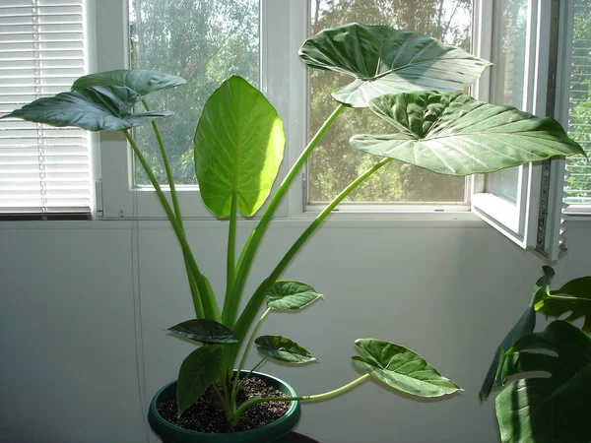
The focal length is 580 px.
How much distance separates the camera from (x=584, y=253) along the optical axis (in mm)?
1561

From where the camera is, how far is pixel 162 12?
1.53 metres

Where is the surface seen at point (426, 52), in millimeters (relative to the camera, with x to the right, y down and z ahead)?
(235, -302, 1028)

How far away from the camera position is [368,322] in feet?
5.20

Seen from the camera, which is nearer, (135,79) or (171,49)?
(135,79)

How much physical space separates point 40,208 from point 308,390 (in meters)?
0.89

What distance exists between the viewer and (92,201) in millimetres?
1572

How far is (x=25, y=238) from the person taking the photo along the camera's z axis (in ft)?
5.11

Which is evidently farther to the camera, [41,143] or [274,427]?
[41,143]

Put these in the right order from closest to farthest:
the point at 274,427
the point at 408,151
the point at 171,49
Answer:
the point at 408,151 → the point at 274,427 → the point at 171,49

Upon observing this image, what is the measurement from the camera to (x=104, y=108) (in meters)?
0.95

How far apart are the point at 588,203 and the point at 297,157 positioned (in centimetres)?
81

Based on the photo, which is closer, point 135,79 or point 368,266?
point 135,79

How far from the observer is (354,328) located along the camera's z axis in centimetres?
159

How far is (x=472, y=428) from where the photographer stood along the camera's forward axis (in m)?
1.61

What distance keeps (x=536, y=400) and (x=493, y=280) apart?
786mm

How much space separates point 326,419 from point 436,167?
113 centimetres

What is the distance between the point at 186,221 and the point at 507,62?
0.92 metres

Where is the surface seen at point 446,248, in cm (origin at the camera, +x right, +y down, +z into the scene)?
(41, 7, 156)

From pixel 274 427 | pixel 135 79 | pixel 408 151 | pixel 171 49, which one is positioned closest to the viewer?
pixel 408 151

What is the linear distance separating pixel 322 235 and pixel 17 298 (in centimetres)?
85

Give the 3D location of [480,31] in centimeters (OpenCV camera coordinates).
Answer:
(50, -51, 156)

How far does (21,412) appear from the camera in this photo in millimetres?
1611
